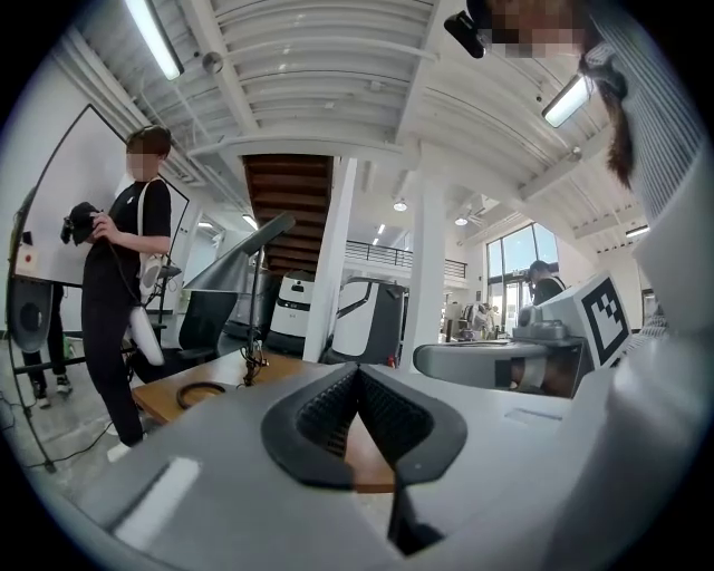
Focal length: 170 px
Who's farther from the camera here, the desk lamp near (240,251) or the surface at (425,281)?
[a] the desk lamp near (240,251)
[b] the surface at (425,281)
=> [b]
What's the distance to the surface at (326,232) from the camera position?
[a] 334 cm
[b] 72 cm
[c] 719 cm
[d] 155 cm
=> [d]
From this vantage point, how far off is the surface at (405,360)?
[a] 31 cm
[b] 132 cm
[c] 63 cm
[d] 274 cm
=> [b]
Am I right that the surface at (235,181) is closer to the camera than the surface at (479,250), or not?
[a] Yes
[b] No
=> [a]
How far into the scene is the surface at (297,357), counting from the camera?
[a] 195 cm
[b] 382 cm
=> [a]
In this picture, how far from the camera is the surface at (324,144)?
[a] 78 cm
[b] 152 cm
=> [b]
